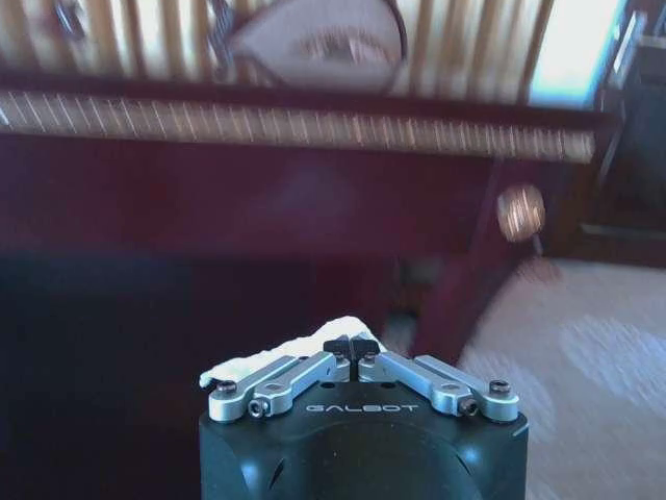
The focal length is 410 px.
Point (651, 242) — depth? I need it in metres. around 1.82 m
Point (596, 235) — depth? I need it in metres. around 1.82 m
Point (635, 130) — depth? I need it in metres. around 1.60 m
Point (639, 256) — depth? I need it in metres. around 1.86 m
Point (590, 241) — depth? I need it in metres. around 1.84 m
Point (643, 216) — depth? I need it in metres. around 1.77 m
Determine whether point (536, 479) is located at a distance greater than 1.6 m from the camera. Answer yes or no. no
